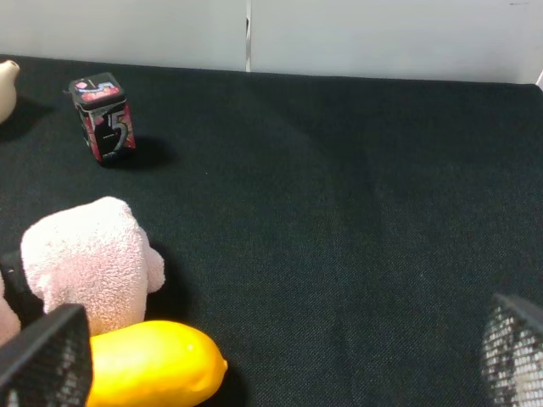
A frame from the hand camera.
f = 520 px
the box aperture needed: 45 millimeters
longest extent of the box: 83 millimeters
